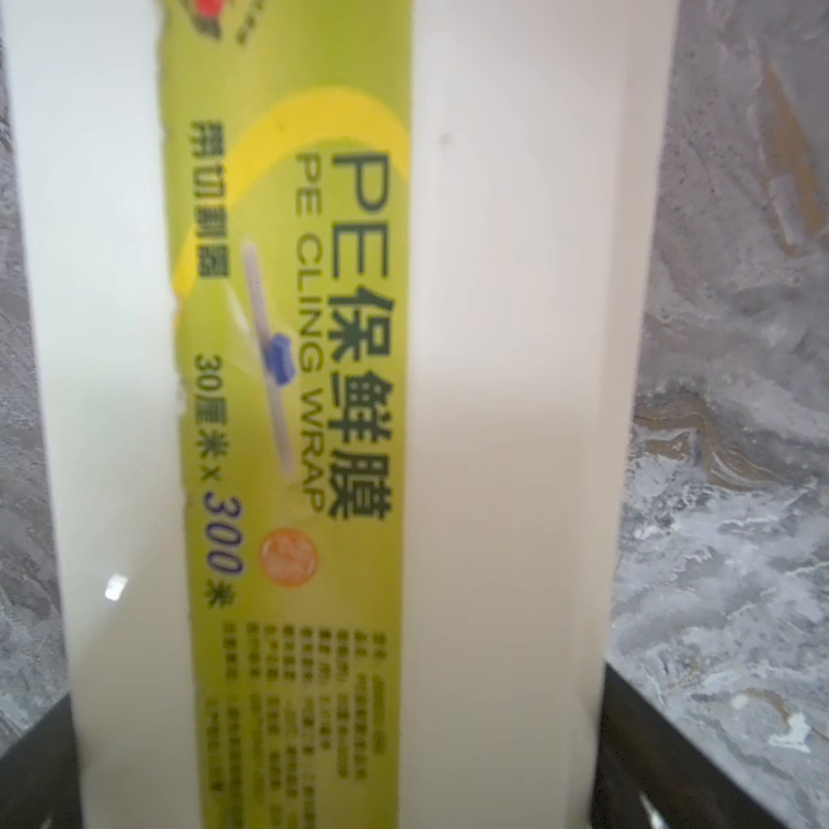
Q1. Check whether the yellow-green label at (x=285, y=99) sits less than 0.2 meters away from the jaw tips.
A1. yes

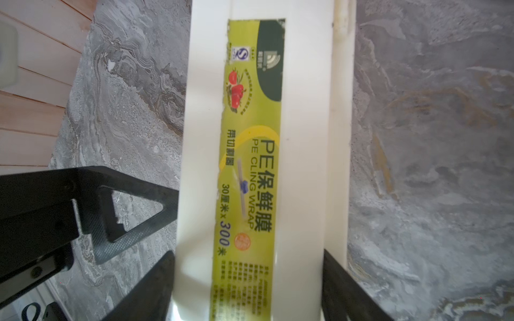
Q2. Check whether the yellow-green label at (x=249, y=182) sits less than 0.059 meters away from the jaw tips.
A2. yes

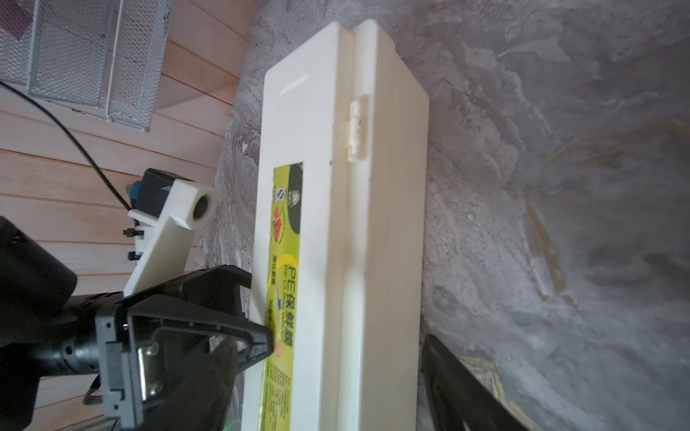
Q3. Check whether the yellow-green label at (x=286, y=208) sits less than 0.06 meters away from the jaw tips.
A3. no

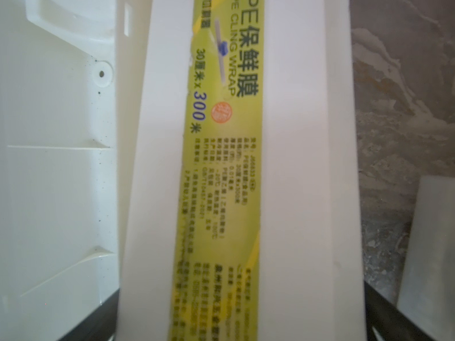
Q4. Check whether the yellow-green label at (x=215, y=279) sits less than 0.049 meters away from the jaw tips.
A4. yes

